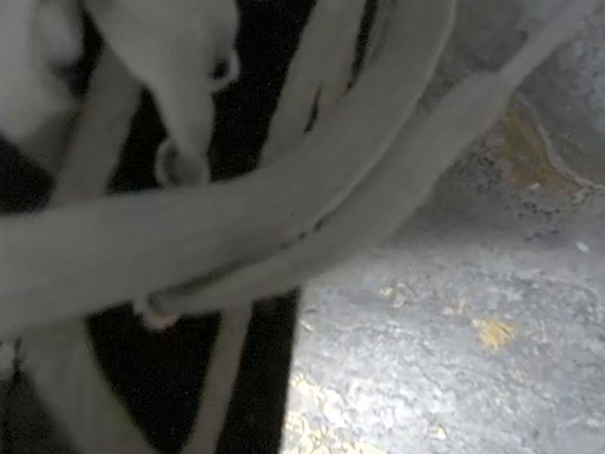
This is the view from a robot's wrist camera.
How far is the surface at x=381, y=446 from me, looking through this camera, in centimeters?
16.2 centimeters
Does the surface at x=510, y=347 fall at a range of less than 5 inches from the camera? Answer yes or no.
no
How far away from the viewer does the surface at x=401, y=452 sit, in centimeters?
16.2 centimeters
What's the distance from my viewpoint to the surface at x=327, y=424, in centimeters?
16.1 centimeters
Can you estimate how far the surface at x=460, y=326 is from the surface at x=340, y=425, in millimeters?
39 millimeters
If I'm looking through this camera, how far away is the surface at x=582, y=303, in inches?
5.9 inches
